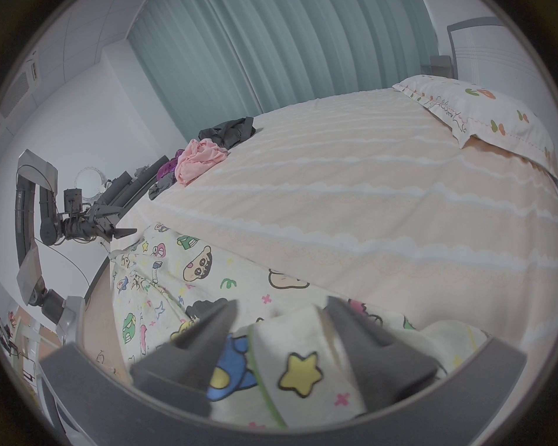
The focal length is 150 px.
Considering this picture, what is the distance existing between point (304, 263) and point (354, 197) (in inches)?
3.71

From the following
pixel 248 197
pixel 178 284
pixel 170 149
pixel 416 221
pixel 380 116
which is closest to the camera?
pixel 416 221

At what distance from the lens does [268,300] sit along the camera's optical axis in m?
0.120

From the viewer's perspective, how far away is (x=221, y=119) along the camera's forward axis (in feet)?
5.319

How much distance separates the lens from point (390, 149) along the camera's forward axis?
194 millimetres

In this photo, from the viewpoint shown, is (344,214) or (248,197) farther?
(248,197)

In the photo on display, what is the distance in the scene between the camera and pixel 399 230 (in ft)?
0.375

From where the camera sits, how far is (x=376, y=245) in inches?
4.55

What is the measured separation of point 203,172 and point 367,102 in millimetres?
661

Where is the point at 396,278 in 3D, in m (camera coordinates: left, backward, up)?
(-0.088, -0.092, -0.041)

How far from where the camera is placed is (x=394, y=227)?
0.388ft

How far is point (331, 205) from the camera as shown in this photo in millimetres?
165

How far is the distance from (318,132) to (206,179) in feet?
1.087

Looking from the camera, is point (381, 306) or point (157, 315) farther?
point (157, 315)

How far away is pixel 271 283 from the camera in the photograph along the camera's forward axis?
129mm

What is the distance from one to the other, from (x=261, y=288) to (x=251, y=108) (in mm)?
1813

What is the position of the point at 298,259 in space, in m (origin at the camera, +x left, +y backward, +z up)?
(-0.018, -0.138, -0.034)

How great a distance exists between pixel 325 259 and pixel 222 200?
220 millimetres

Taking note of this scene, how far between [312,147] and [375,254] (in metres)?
0.255

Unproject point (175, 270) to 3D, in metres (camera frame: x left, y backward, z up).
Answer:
(0.139, -0.174, -0.064)

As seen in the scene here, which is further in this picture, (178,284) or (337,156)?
(337,156)

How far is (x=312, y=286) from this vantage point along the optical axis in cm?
11.5

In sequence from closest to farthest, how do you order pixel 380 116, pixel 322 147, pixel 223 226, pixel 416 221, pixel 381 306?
pixel 381 306 < pixel 416 221 < pixel 223 226 < pixel 322 147 < pixel 380 116
